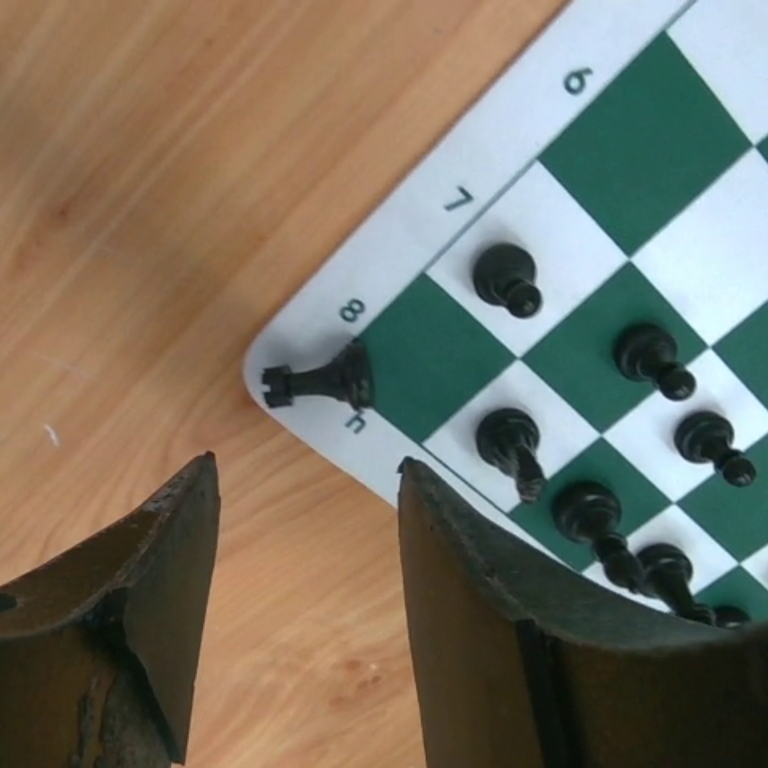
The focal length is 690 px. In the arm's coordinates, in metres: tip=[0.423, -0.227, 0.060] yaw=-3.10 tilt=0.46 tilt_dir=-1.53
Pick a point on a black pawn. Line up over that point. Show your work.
Black pawn: pixel (503, 271)
Spot straight below the gripper: (308, 402)
Error right in the image ≈ 0.046 m
Error up in the image ≈ 0.035 m
Image right, in the arm's axes = (cos(yaw), sin(yaw)) = (cos(-3.10), sin(-3.10)) = (-0.999, -0.042)
Image up, in the arm's axes = (-sin(yaw), cos(yaw)) = (0.042, -0.999)
Move = error right × image right + error up × image up = 0.046 × (-0.999, -0.042) + 0.035 × (0.042, -0.999) = (-0.044, -0.037) m
Target = tip + move = (0.423, -0.227) + (-0.044, -0.037) = (0.379, -0.264) m
Length of the move = √((-0.044)² + (-0.037)²) = 0.057 m
Lined up before the move (within 0.02 m)? 0.057 ≥ 0.02, so no
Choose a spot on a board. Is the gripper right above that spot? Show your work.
Board: pixel (719, 148)
Spot straight below the gripper: (308, 402)
Error right in the image ≈ 0.097 m
Error up in the image ≈ 0.064 m
Image right, in the arm's axes = (cos(yaw), sin(yaw)) = (cos(-3.10), sin(-3.10)) = (-0.999, -0.042)
Image up, in the arm's axes = (-sin(yaw), cos(yaw)) = (0.042, -0.999)
Move = error right × image right + error up × image up = 0.097 × (-0.999, -0.042) + 0.064 × (0.042, -0.999) = (-0.094, -0.068) m
Target = tip + move = (0.423, -0.227) + (-0.094, -0.068) = (0.329, -0.295) m
Length of the move = √((-0.094)² + (-0.068)²) = 0.116 m
Lined up (within 0.02 m)? 0.116 ≥ 0.02, so no
